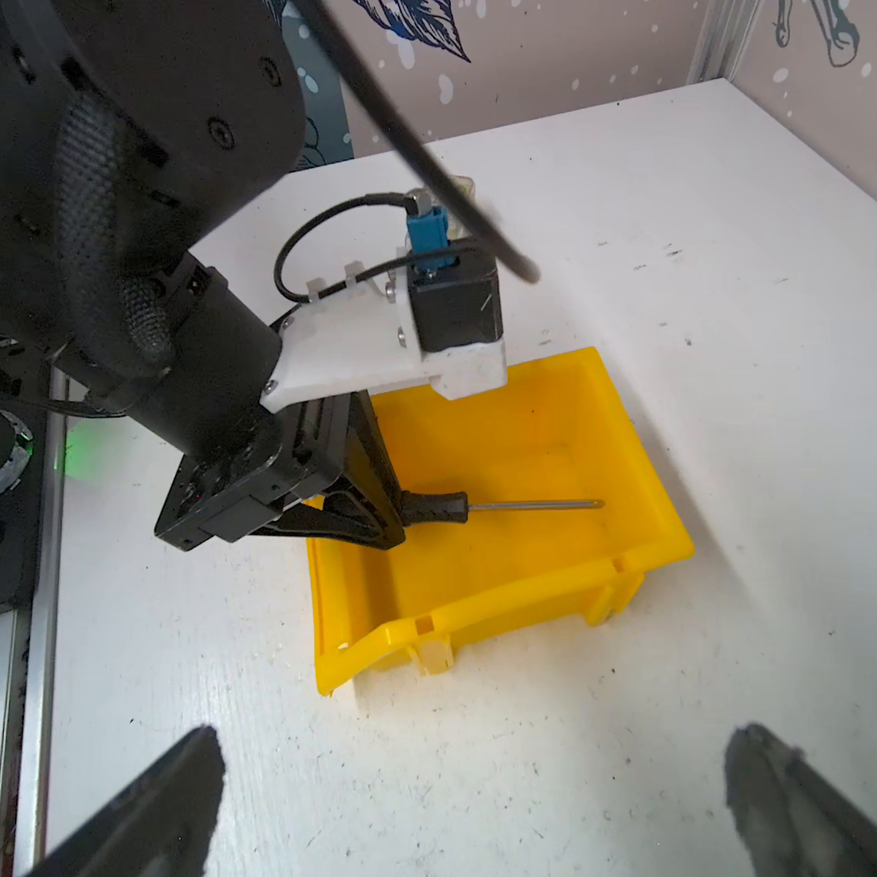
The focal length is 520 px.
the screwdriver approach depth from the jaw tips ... 0.165 metres
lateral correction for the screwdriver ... left
